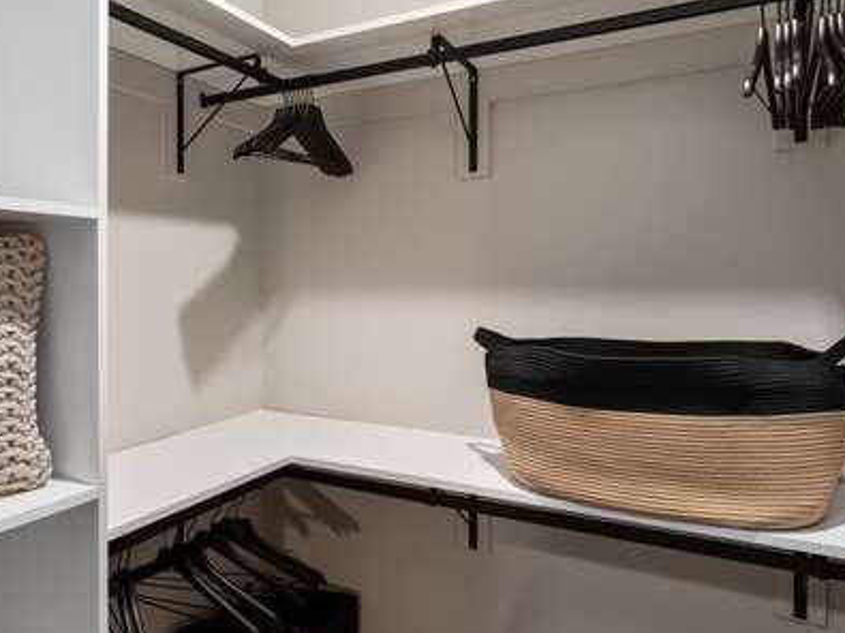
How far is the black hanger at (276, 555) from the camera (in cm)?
152.1
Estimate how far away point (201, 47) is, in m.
1.307
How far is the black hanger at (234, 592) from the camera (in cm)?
140.8
